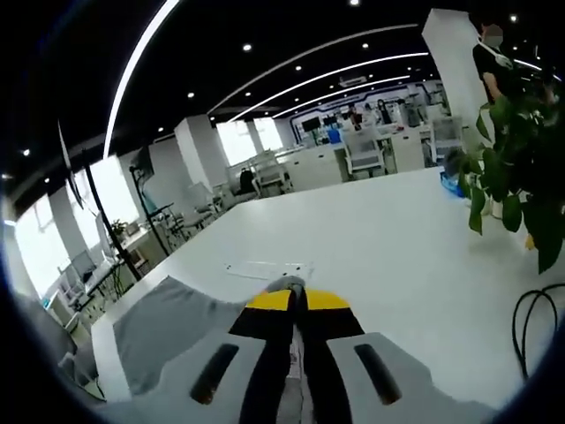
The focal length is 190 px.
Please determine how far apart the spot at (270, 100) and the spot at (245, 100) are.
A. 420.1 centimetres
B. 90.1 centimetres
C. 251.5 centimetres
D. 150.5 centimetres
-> B. 90.1 centimetres
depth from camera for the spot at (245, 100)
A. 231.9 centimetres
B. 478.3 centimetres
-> B. 478.3 centimetres
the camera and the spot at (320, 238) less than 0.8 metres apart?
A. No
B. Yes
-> B. Yes
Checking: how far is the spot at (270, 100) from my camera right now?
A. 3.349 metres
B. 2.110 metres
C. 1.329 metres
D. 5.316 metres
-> D. 5.316 metres
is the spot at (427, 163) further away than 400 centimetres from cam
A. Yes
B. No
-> B. No
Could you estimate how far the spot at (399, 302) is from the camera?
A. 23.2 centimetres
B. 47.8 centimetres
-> A. 23.2 centimetres
